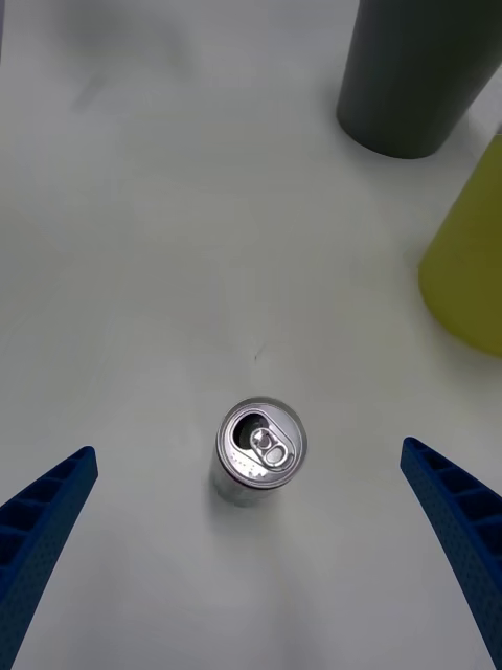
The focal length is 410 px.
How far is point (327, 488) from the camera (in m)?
0.32
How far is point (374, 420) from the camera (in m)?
0.35
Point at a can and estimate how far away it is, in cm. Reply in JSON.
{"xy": [253, 450], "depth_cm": 23.0}
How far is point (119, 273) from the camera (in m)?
0.39
